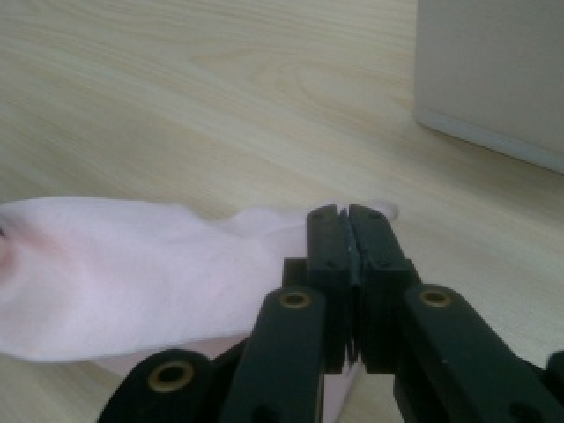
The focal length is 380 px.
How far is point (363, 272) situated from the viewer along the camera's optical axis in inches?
3.07

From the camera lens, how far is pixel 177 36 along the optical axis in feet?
1.01

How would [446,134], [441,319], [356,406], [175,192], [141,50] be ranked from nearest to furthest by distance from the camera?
[441,319] < [356,406] < [446,134] < [175,192] < [141,50]

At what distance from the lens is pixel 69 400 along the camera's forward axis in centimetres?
19.0

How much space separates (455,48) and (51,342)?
21.9cm

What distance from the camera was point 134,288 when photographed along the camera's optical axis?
18.4 cm

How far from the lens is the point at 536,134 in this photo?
167mm

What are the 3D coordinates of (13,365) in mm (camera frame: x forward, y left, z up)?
(207, 139, -80)

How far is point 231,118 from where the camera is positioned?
249 millimetres

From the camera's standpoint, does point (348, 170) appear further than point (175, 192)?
No

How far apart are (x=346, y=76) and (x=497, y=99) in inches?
3.95

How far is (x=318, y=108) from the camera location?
0.769 feet

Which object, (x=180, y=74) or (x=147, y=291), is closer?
(x=147, y=291)

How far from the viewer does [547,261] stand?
0.522 feet

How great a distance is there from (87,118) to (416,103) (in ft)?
0.75

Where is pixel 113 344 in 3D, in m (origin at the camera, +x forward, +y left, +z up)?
(0.176, 0.075, -0.060)

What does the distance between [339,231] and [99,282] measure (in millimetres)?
143

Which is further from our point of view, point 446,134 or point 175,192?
point 175,192

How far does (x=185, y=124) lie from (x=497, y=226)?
0.642 feet

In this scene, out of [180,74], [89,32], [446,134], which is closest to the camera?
[446,134]

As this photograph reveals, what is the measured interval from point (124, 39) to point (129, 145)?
118 millimetres

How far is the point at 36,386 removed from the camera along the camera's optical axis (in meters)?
0.20

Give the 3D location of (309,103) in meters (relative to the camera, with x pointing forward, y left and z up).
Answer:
(0.238, -0.017, 0.068)
